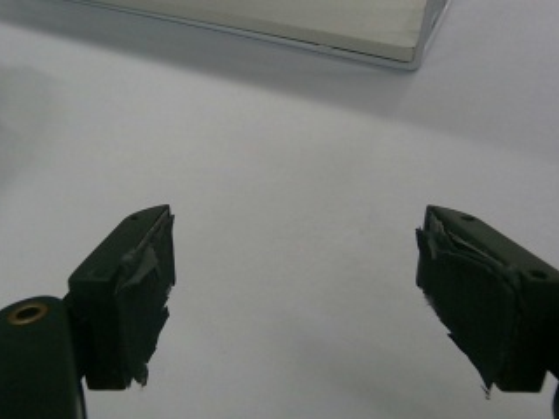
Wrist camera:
the spot at column 540, row 157 observed depth: 19 centimetres
sensor-to-spot at column 512, row 88 distance: 22 centimetres
sensor-to-spot at column 514, row 86 distance: 22 centimetres
distance camera to the spot at column 75, row 329: 7 centimetres
